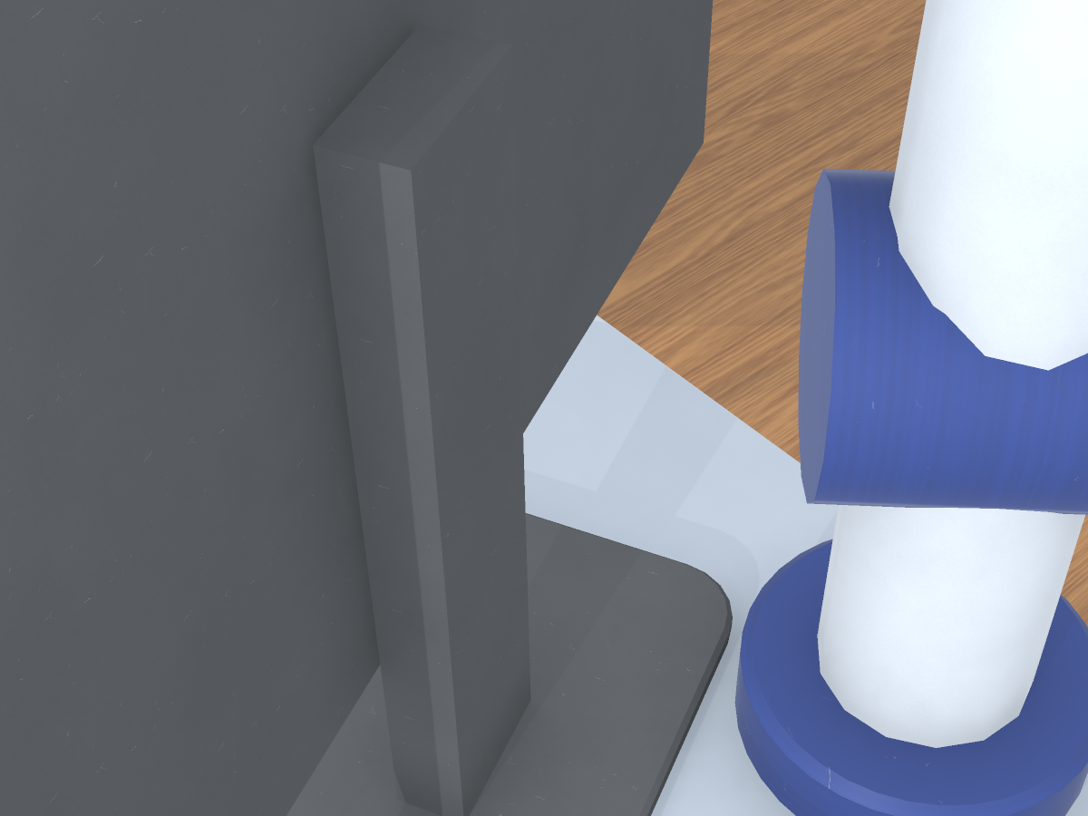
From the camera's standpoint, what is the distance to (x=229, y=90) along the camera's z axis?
35.2 cm

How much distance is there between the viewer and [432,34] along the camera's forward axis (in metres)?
0.423

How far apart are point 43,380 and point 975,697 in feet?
1.107

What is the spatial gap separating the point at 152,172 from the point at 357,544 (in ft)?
0.577

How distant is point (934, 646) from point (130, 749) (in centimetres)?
25.4

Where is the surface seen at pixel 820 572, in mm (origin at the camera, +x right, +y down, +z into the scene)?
(100, 59, 616)

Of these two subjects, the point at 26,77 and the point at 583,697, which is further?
the point at 583,697

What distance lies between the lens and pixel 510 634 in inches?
22.04

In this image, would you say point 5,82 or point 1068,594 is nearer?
point 5,82

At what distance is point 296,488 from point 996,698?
247 millimetres

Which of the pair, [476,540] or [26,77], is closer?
[26,77]

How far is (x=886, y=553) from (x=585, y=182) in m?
0.168

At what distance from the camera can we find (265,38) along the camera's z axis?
360 millimetres

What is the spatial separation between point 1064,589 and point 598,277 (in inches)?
51.48

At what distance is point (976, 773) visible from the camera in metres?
0.555

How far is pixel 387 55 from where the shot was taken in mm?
417

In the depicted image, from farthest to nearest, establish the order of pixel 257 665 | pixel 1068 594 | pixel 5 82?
pixel 1068 594 > pixel 257 665 > pixel 5 82

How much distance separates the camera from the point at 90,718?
0.371 meters

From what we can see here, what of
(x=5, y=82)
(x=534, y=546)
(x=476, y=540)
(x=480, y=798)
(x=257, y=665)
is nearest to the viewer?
(x=5, y=82)

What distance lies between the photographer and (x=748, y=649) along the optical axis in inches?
23.36

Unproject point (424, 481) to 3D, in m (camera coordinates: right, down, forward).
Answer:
(-0.032, 0.020, 0.456)

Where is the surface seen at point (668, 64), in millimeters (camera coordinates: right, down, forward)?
(47, -129, 643)

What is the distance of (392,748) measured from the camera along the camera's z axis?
55.8cm
